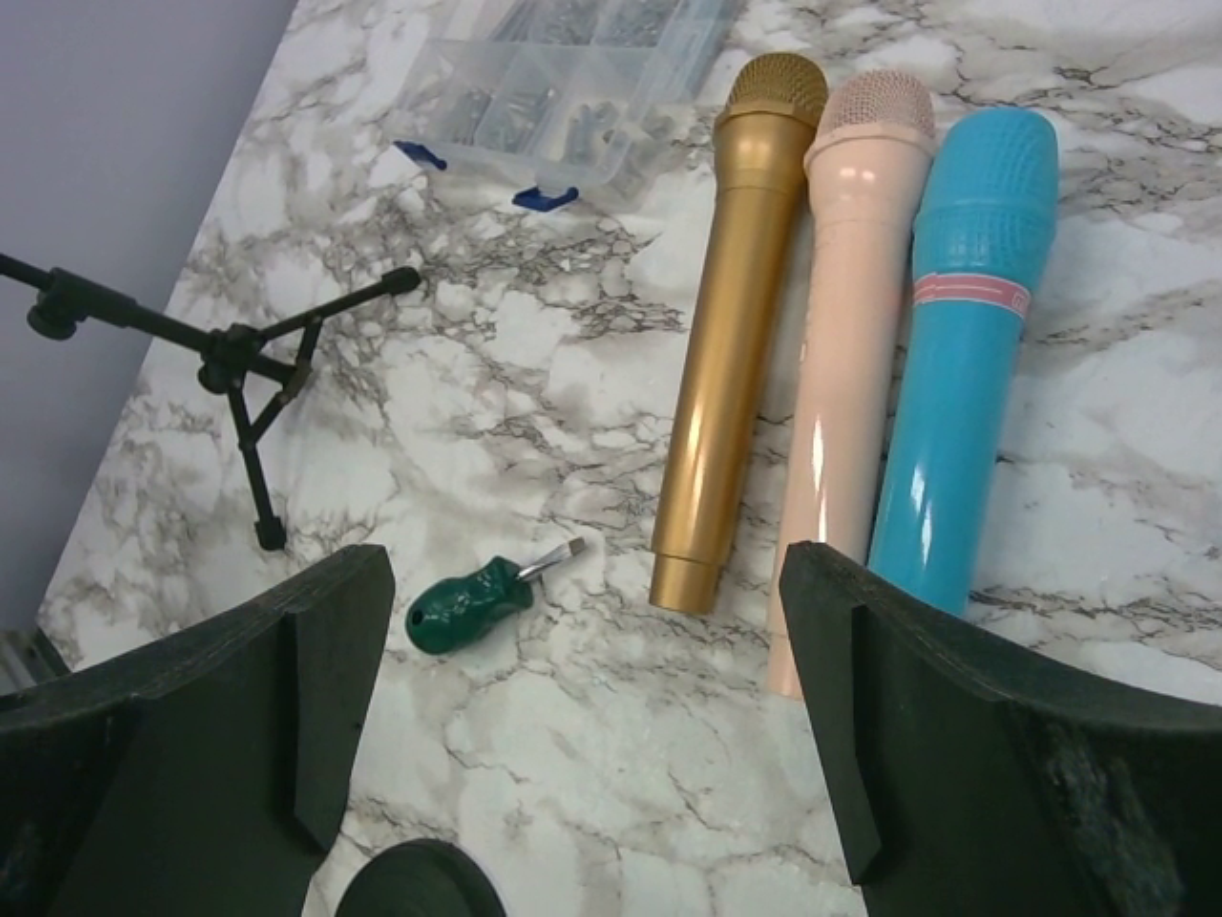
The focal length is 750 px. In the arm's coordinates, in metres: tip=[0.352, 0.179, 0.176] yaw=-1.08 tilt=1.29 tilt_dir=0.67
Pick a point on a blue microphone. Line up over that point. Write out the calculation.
Blue microphone: at (986, 220)
Spot straight below the gripper: (836, 645)
Offset right in the image ≈ 0.079 m
Offset up in the image ≈ 0.124 m
Image right, in the arm's axes = (cos(yaw), sin(yaw)) = (cos(-1.08), sin(-1.08)) = (0.471, -0.882)
Image up, in the arm's axes = (-sin(yaw), cos(yaw)) = (0.882, 0.471)
Move = offset right × image right + offset up × image up = 0.079 × (0.471, -0.882) + 0.124 × (0.882, 0.471) = (0.147, -0.011) m
New position = tip + move = (0.352, 0.179) + (0.147, -0.011) = (0.499, 0.168) m
Distance to move = √(0.147² + (-0.011)²) = 0.147 m
Lined up to begin with (within 0.02 m)? 0.147 ≥ 0.02, so no
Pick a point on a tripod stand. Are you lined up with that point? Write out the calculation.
Tripod stand: at (69, 297)
Spot straight below the gripper: (836, 645)
Offset right in the image ≈ -0.328 m
Offset up in the image ≈ 0.186 m
Image right, in the arm's axes = (cos(yaw), sin(yaw)) = (cos(-1.08), sin(-1.08)) = (0.471, -0.882)
Image up, in the arm's axes = (-sin(yaw), cos(yaw)) = (0.882, 0.471)
Move = offset right × image right + offset up × image up = -0.328 × (0.471, -0.882) + 0.186 × (0.882, 0.471) = (0.010, 0.377) m
New position = tip + move = (0.352, 0.179) + (0.010, 0.377) = (0.362, 0.556) m
Distance to move = √(0.010² + 0.377²) = 0.377 m
Lined up (within 0.02 m)? 0.377 ≥ 0.02, so no
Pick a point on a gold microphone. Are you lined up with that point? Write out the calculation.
Gold microphone: at (766, 125)
Spot straight below the gripper: (836, 645)
Offset right in the image ≈ 0.011 m, ignoring height (the point only appears left of the landing spot because of the viewpoint)
Offset up in the image ≈ 0.199 m
Image right, in the arm's axes = (cos(yaw), sin(yaw)) = (cos(-1.08), sin(-1.08)) = (0.471, -0.882)
Image up, in the arm's axes = (-sin(yaw), cos(yaw)) = (0.882, 0.471)
Move = offset right × image right + offset up × image up = 0.011 × (0.471, -0.882) + 0.199 × (0.882, 0.471) = (0.181, 0.084) m
New position = tip + move = (0.352, 0.179) + (0.181, 0.084) = (0.533, 0.263) m
Distance to move = √(0.181² + 0.084²) = 0.200 m
Lined up (within 0.02 m)? 0.200 ≥ 0.02, so no
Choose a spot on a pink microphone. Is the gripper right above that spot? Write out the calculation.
Pink microphone: at (871, 151)
Spot straight below the gripper: (836, 645)
Offset right in the image ≈ 0.049 m
Offset up in the image ≈ 0.164 m
Image right, in the arm's axes = (cos(yaw), sin(yaw)) = (cos(-1.08), sin(-1.08)) = (0.471, -0.882)
Image up, in the arm's axes = (-sin(yaw), cos(yaw)) = (0.882, 0.471)
Move = offset right × image right + offset up × image up = 0.049 × (0.471, -0.882) + 0.164 × (0.882, 0.471) = (0.168, 0.034) m
New position = tip + move = (0.352, 0.179) + (0.168, 0.034) = (0.520, 0.213) m
Distance to move = √(0.168² + 0.034²) = 0.171 m
Lined up (within 0.02 m)? 0.171 ≥ 0.02, so no
